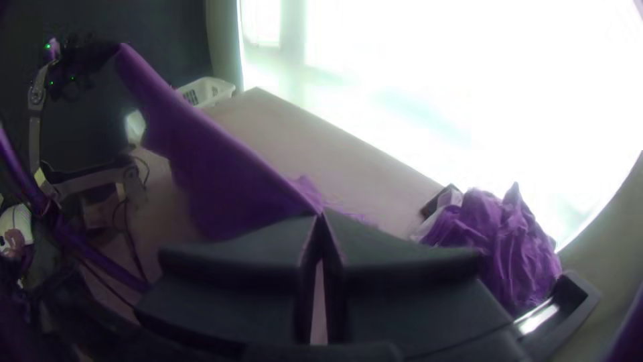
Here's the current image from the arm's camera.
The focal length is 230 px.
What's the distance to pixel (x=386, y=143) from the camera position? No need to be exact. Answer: Around 0.85 m
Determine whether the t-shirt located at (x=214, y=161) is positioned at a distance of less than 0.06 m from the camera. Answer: Nope
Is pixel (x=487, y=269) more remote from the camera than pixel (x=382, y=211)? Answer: Nope
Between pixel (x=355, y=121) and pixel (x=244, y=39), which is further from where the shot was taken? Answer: Pixel (x=244, y=39)
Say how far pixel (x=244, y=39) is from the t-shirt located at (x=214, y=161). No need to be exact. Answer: Around 1.27 m
